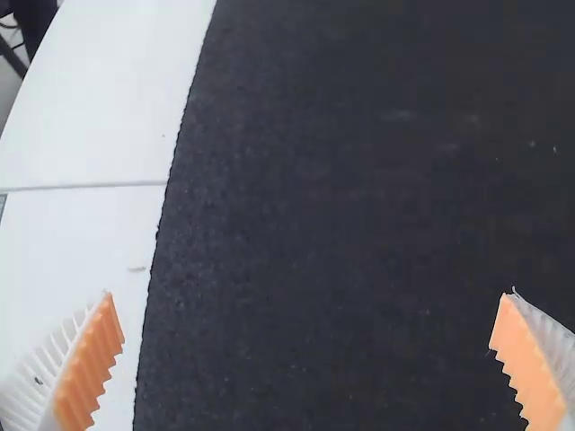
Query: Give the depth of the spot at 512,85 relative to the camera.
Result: Around 37.2 cm.
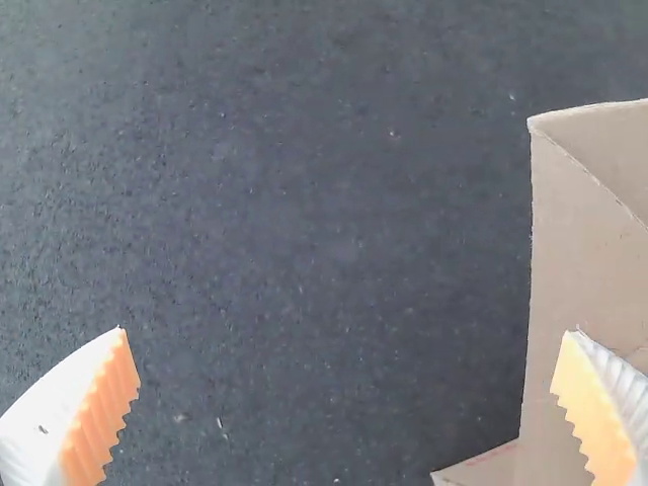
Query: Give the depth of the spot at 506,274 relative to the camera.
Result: Around 28.1 cm.
